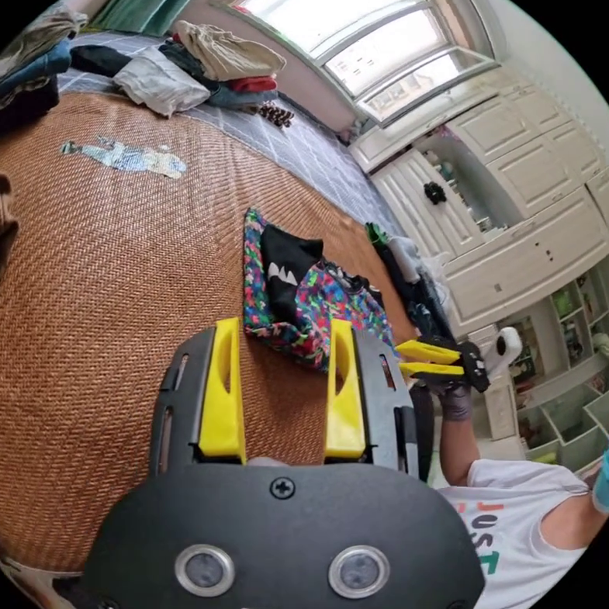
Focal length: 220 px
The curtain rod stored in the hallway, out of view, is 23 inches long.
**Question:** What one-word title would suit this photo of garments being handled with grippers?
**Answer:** Laundry

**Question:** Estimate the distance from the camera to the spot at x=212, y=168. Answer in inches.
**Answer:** 18.3 in.

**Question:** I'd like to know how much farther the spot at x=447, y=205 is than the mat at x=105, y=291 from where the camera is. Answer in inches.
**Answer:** 73.3 in.

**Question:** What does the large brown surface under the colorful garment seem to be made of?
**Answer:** Woven bamboo or rattan

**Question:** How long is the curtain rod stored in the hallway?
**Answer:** The curtain rod stored in the hallway is 23 inches long.

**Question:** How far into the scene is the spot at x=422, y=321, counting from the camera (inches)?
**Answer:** 51.6 in.

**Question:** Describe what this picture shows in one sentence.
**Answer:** A black and yellow gripper is held over a woven brown mat with a colorful folded garment on it, while a person in a white shirt holds another gripper and piles of clothes lie nearby.

